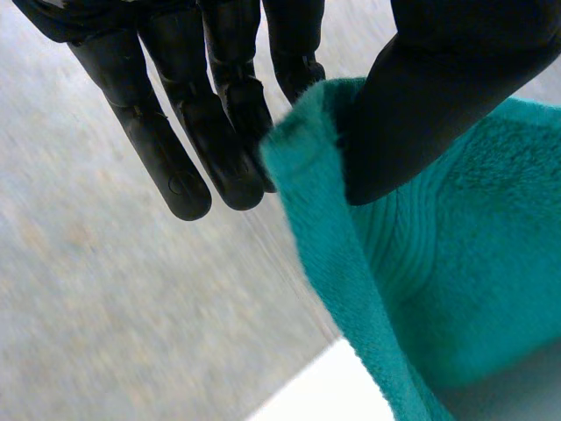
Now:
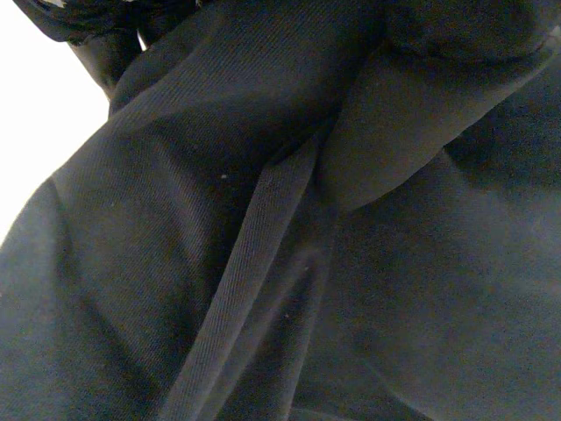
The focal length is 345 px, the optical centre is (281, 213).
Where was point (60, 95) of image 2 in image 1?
[32, 72]
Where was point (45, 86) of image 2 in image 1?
[15, 66]
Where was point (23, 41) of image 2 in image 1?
out of view
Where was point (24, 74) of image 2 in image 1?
out of view
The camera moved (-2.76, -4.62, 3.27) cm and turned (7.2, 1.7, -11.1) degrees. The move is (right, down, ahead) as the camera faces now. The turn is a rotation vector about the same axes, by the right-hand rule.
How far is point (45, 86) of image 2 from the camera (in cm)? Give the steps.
Same point in image 1: (15, 66)
Lens distortion: small
With the camera's turn undone = (15, 66) rotated by (-7.2, -1.7, 11.1) degrees = (42, 65)
Parallax in y = 65 - 86 = -21 px
Pixels from centre = 65 - 213 = -148 px
Depth = (focal length × move down - pixels from centre × move ahead) / parallax = (345 × (-4.62) - (-148) × 3.27) / (-21) = (-1593.9 - (-483.96)) / (-21) = -1109.94 / (-21) = 52.9 cm
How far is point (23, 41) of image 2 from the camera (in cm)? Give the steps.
Same point in image 1: out of view, so can't triangulate
Depth by eye ≈ 52.6 cm
